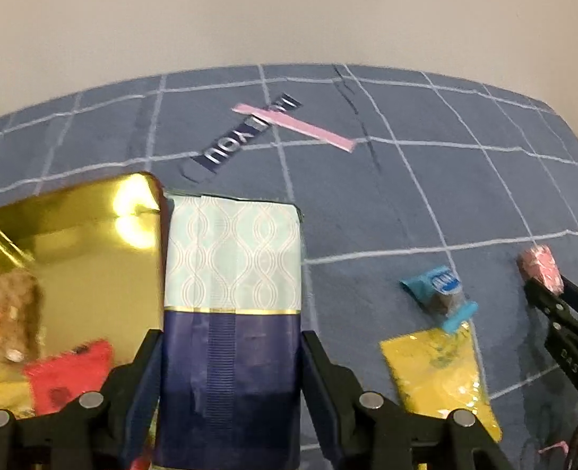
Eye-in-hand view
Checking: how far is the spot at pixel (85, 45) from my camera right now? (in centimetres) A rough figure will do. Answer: about 32 cm
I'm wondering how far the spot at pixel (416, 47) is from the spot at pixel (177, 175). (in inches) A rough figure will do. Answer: about 15 in
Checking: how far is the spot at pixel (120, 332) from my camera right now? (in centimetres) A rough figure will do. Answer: about 19 cm
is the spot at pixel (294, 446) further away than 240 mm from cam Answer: no
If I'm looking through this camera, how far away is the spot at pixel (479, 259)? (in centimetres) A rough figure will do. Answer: about 25 cm
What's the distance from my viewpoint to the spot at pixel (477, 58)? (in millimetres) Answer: about 410 mm
